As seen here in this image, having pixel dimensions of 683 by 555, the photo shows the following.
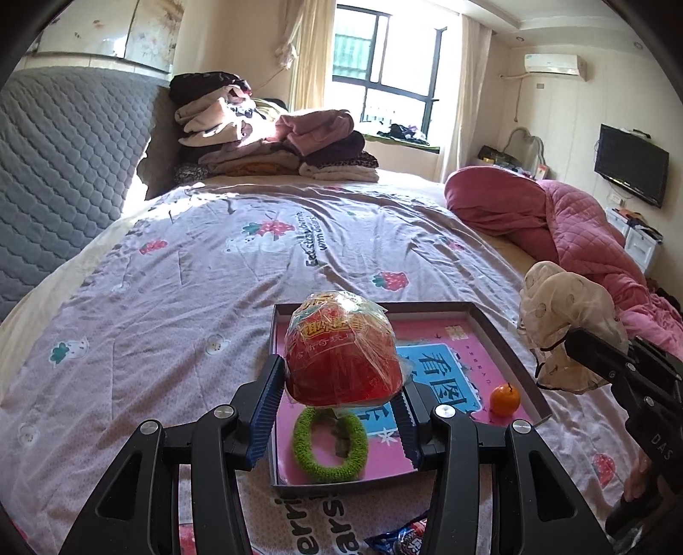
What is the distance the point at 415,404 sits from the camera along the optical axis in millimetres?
83

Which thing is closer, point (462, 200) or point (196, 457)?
point (196, 457)

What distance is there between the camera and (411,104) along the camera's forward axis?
9.046ft

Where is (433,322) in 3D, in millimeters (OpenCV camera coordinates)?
(143, 44, 373)

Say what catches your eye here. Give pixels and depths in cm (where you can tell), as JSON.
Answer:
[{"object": "small orange", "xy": [505, 399], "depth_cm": 22.8}, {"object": "snack packet", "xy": [401, 540]}, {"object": "pink quilt", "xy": [568, 222]}, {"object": "strawberry-print bedspread", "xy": [214, 278], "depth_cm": 39.7}, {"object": "red plastic-wrapped snack cup", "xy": [344, 354], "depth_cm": 9.7}, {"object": "fuzzy green ring", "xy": [331, 444]}]

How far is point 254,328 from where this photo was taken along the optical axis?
0.324m

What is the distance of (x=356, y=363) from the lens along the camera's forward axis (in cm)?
9.6

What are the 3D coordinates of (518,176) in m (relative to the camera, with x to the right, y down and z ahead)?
(0.646, -0.414, 0.709)

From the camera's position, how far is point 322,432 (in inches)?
8.63

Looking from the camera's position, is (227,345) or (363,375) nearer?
(363,375)

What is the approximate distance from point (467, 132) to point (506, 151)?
68.6 cm

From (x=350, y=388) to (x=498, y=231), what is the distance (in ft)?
2.919

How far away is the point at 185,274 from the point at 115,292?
13.3 centimetres

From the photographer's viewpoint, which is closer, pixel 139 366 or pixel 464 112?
pixel 139 366

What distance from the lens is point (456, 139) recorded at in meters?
2.312

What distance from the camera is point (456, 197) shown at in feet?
2.769

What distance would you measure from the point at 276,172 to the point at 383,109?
266.0cm

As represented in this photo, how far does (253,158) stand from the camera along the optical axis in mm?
1062
